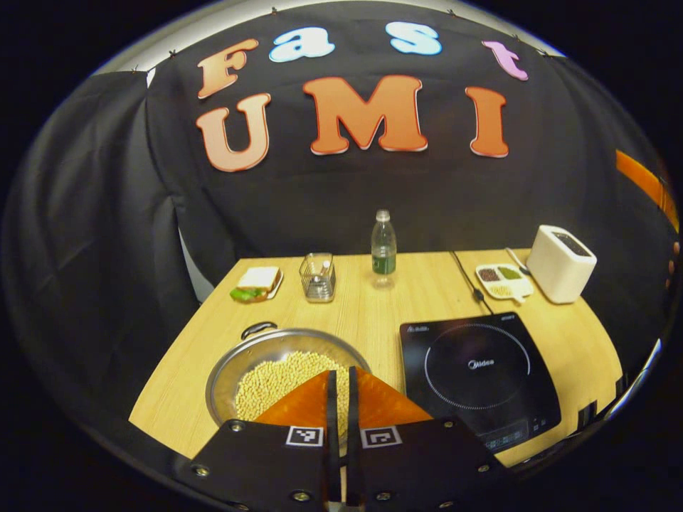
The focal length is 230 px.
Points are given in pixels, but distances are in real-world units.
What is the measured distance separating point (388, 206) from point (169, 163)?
769 millimetres

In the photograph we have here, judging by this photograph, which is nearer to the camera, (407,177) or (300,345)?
(300,345)

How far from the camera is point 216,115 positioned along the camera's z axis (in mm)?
479

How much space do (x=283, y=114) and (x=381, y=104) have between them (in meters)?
0.257

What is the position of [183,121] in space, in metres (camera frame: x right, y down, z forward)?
(-0.520, -0.511, 0.483)

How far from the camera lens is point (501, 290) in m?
0.460

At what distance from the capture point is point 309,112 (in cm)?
47.9

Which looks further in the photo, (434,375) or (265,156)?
(265,156)

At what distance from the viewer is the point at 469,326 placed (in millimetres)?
344

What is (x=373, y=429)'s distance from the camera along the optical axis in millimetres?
66

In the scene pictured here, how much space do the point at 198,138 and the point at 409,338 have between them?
838 mm

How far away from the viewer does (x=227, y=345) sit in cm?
42.5

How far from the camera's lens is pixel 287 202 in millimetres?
642

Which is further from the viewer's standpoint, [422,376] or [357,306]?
[357,306]

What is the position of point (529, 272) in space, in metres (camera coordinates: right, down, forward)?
(0.576, 0.052, 0.518)

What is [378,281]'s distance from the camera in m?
0.585

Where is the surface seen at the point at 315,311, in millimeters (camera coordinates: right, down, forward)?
(-60, 144, 506)

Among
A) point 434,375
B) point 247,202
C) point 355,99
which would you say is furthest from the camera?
point 247,202

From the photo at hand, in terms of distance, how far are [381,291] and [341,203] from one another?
0.299 meters

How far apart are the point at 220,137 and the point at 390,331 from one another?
0.743 meters

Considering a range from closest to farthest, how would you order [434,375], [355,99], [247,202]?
[434,375] → [355,99] → [247,202]

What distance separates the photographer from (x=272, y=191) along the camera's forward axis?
0.621 m

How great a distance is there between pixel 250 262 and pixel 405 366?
663 mm
